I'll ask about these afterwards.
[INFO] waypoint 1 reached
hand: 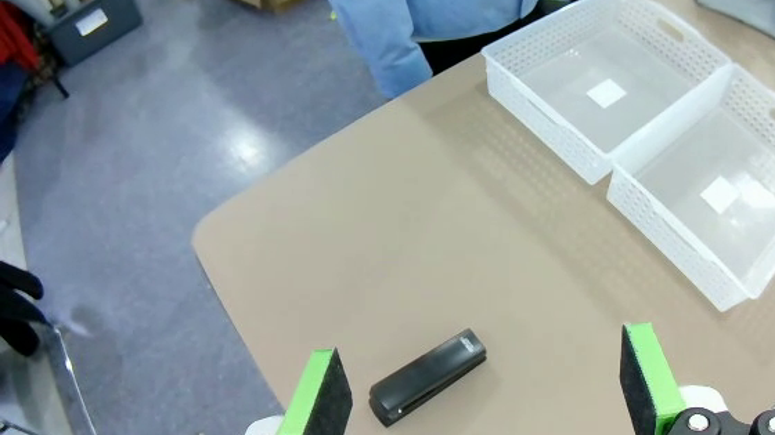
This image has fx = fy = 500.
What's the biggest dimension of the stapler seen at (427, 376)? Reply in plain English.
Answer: The estimated length of the stapler seen at (427, 376) is 11.7 cm.
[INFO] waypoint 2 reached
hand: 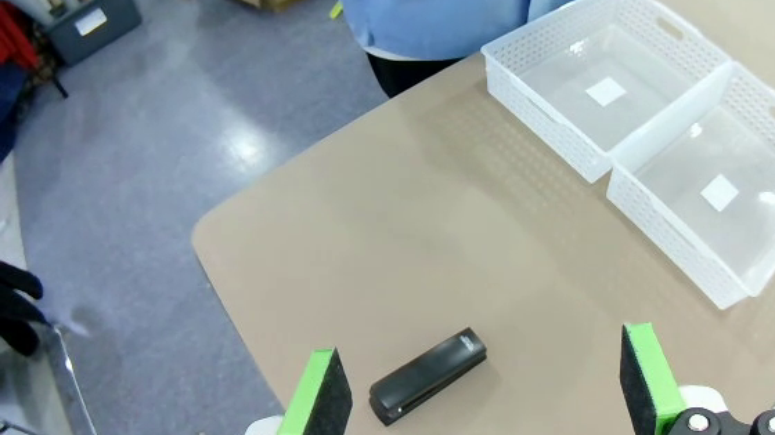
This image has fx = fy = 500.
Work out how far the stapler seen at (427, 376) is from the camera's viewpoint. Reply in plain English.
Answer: The stapler seen at (427, 376) has a depth from the camera of 43.3 cm.
